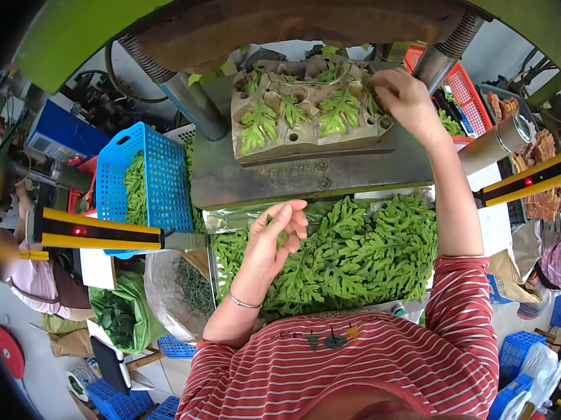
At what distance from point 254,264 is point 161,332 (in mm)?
906

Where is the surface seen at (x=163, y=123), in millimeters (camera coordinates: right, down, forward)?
(-855, -614, 1308)

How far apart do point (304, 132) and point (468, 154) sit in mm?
388

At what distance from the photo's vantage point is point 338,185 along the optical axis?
0.341 m

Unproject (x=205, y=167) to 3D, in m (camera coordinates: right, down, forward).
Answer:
(-0.138, -0.078, 0.376)

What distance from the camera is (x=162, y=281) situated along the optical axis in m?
0.723

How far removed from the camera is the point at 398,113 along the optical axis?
0.770ft

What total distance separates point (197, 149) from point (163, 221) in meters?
0.230

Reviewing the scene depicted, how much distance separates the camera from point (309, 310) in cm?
37.8

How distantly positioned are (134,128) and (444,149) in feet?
2.247

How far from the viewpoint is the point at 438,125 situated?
20.2 centimetres

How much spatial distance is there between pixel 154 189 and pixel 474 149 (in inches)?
29.59

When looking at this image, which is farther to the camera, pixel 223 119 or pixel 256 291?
pixel 223 119

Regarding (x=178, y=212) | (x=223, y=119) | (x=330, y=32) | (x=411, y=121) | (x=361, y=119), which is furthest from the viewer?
(x=178, y=212)

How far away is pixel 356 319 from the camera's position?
277mm

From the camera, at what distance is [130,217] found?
0.610 metres

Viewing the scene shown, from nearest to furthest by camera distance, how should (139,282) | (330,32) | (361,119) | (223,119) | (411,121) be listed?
1. (330,32)
2. (411,121)
3. (361,119)
4. (223,119)
5. (139,282)

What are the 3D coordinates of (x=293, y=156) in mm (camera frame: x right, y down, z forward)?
(19, -85, 340)

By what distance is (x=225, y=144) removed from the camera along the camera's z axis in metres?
0.376

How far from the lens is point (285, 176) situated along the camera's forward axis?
35.4cm

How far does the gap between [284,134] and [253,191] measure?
0.113 m

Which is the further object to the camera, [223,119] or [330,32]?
[223,119]

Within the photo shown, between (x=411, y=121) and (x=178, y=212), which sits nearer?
(x=411, y=121)
